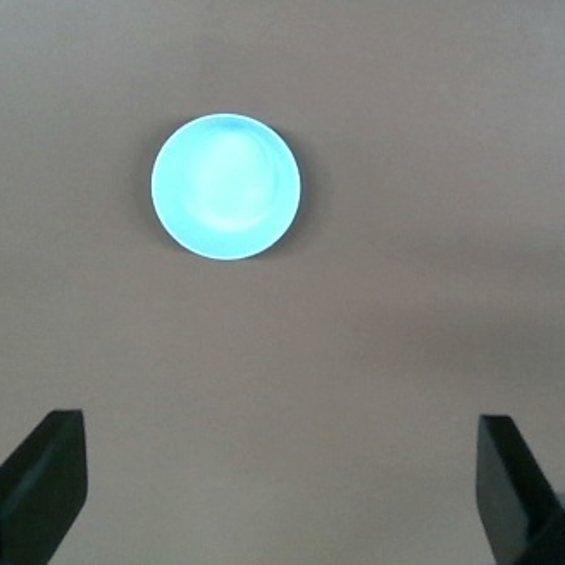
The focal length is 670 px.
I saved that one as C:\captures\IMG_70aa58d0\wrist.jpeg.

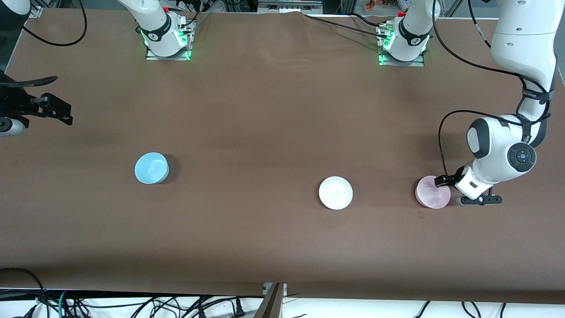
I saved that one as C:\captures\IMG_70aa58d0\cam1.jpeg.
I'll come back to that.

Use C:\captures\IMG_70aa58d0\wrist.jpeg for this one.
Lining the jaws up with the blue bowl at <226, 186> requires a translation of 3.0 inches left and 0.5 inches up.
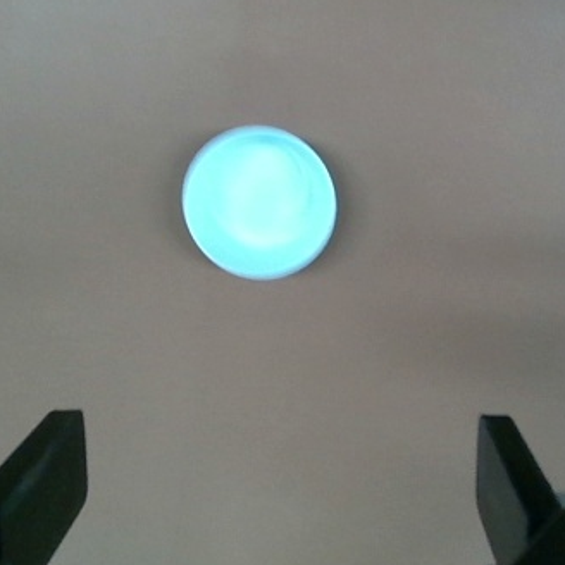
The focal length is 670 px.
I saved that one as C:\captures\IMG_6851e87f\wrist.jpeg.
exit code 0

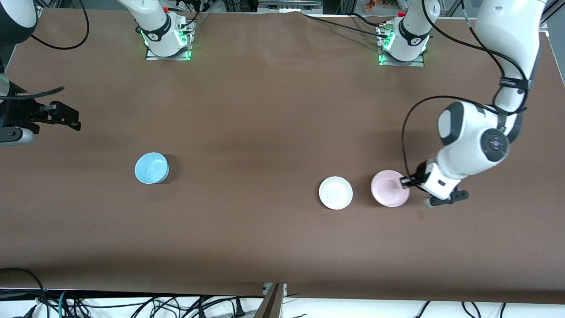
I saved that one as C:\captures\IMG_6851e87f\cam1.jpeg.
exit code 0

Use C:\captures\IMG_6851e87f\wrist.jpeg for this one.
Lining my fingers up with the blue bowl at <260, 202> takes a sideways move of 1.8 inches left.
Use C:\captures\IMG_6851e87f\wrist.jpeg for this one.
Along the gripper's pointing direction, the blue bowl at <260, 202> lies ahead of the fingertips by 15.7 inches.
